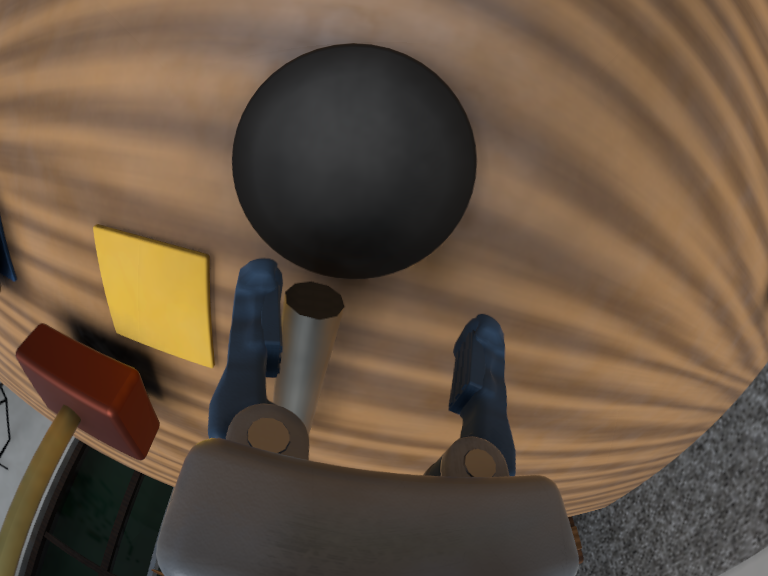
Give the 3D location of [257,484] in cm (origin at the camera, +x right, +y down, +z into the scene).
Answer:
(-1.8, 2.8, 3.6)

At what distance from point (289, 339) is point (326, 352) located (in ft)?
0.058

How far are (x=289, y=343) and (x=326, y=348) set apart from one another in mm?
16

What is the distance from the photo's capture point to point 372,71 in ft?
0.323

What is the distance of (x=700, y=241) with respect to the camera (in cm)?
15.8

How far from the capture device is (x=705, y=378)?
26.9cm

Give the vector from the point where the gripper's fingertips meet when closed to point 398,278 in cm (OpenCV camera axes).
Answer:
(1.2, -1.4, 5.4)

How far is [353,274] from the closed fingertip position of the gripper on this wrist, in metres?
0.033

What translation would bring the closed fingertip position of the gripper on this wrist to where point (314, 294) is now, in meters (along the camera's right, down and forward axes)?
(-0.026, -0.005, 0.009)

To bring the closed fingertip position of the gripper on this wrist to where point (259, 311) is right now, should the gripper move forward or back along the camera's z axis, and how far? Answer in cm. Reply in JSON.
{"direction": "back", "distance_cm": 3.3}

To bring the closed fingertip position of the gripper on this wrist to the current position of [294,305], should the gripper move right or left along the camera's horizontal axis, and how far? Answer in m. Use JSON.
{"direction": "left", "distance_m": 0.032}

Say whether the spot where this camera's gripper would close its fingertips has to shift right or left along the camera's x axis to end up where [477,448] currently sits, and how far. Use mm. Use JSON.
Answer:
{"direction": "right", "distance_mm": 27}

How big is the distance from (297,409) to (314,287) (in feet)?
0.224

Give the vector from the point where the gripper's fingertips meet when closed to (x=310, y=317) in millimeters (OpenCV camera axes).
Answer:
(-25, 3, -4)

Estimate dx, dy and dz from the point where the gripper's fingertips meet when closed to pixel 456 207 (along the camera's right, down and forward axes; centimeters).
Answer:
(3.5, -4.4, 0.9)

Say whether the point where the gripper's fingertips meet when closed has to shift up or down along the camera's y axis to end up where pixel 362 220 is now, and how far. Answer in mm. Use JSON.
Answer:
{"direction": "up", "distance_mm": 37}

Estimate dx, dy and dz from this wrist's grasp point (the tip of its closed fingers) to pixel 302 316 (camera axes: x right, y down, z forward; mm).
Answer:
(-28, 3, -4)

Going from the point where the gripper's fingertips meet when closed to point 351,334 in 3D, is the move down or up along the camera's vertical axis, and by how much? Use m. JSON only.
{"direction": "down", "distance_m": 0.022}

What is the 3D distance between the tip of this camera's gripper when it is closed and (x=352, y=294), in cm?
6.1

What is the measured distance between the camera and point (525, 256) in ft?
0.554
